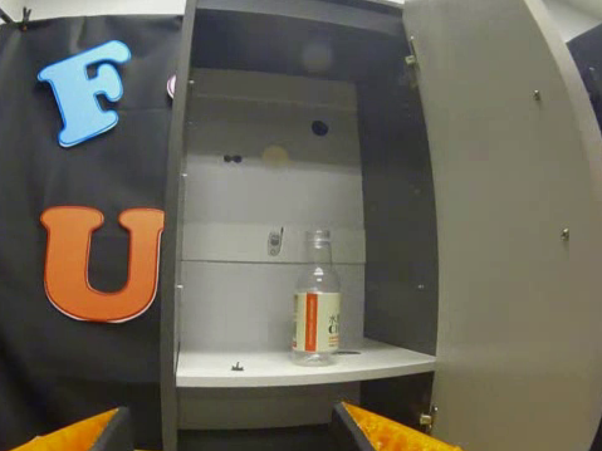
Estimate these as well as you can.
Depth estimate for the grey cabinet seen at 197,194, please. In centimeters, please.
67.2 centimeters
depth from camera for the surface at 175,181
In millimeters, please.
408 millimeters
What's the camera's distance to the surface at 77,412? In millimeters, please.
708 millimeters
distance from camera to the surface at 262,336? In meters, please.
0.668 meters
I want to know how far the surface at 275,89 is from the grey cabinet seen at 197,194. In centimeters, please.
28.5 centimeters
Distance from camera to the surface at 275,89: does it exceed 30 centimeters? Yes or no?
yes
